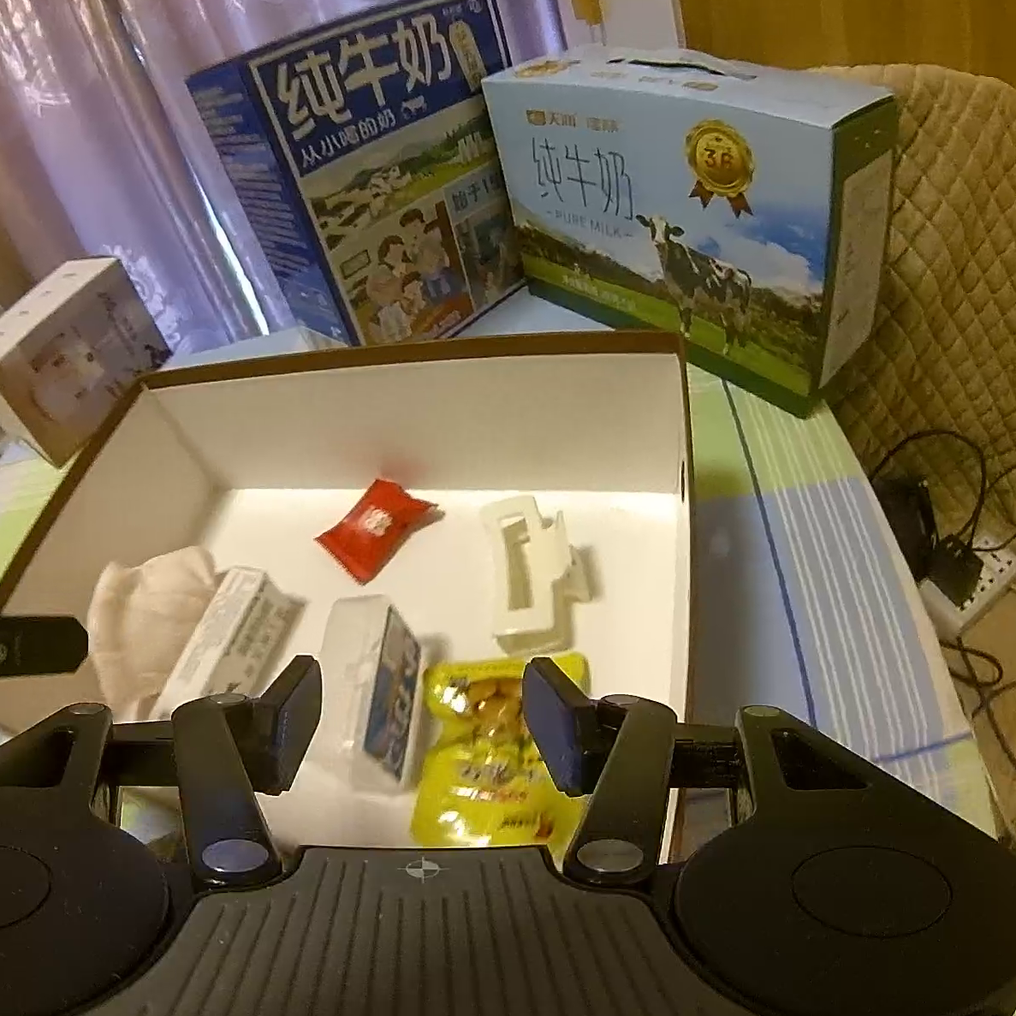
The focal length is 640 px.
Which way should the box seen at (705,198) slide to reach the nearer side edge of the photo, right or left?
right

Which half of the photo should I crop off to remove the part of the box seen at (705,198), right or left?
right

